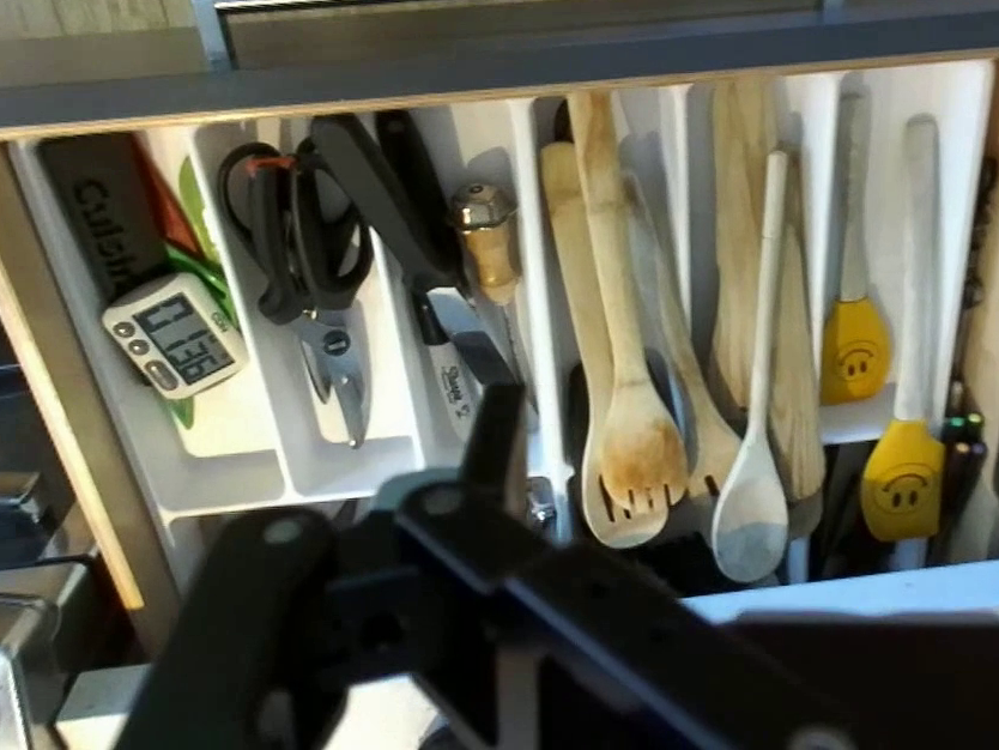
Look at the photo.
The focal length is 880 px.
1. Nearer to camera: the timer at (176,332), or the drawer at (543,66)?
The drawer.
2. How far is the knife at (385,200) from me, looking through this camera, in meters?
Roughly 0.50 meters.
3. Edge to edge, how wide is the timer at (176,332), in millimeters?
Roughly 64 millimeters.
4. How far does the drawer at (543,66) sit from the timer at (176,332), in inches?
Roughly 12 inches.
